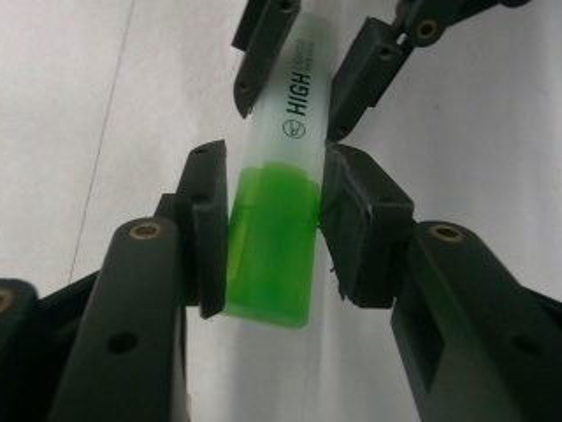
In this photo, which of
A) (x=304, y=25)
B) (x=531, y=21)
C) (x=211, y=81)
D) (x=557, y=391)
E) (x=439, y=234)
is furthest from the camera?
(x=531, y=21)

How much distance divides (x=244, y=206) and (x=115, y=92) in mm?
101

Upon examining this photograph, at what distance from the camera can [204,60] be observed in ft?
0.534

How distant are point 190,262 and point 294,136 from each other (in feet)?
0.156

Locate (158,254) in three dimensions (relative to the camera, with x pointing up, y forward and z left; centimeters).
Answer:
(-0.8, 6.9, 2.3)

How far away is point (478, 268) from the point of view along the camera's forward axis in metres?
0.070

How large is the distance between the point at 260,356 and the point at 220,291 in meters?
0.067

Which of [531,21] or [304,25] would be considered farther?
[531,21]

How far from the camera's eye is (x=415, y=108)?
0.168m

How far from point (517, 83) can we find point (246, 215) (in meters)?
0.152

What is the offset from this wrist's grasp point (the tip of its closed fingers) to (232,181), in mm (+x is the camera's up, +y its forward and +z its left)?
(7, 43, 15)

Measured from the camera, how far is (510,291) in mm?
65

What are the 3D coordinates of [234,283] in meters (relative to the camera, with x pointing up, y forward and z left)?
(-0.017, 0.090, 0.011)

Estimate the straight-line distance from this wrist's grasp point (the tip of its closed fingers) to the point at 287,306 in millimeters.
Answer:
32

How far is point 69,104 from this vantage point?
0.500ft

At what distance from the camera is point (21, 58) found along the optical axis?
0.154 meters

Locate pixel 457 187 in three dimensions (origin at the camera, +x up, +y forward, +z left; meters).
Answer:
(0.010, 0.163, -0.072)

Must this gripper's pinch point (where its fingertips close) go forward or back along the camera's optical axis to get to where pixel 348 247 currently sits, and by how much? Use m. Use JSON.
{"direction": "back", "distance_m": 0.020}

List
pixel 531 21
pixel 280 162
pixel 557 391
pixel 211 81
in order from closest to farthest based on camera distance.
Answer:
pixel 557 391 < pixel 280 162 < pixel 211 81 < pixel 531 21

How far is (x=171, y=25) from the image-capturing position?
0.541 feet

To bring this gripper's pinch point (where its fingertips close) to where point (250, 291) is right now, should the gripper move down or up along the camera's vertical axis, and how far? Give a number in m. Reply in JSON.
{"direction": "down", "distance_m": 0.024}

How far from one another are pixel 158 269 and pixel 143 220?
1.8 centimetres

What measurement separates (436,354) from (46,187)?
14.6cm

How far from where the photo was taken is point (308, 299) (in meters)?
0.095

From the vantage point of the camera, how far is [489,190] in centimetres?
16.4

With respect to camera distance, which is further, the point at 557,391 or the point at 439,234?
the point at 439,234

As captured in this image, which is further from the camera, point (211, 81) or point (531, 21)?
point (531, 21)
